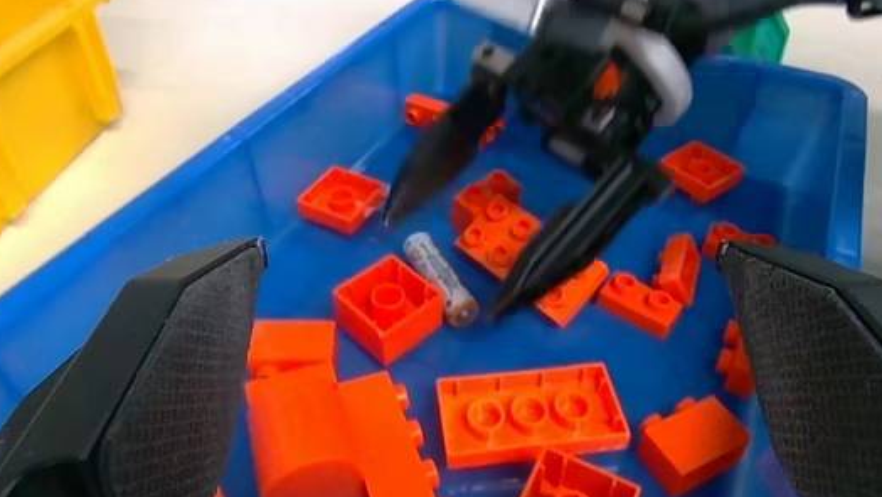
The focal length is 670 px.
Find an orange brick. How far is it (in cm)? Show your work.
Location: (689, 447)
Edge pixels: (648, 466), (735, 418)
Apparent span = √((735 - 648)² + (466 - 418)²) = 99 px
Actual span ≈ 3.3 cm
Distance from the camera = focal length · actual span / apparent span = 670 · 3.3 / 99 = 22.3 cm
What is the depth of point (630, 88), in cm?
23.8
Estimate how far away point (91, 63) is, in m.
0.342
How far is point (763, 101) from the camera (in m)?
0.320
